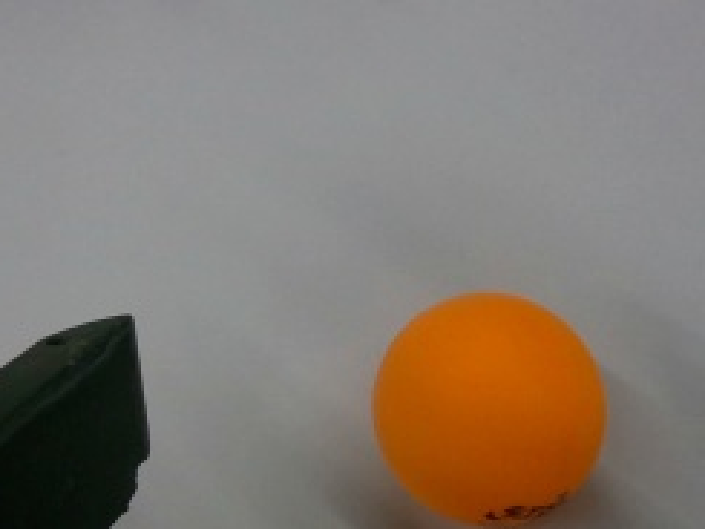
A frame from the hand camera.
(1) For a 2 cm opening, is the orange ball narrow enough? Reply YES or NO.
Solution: NO.
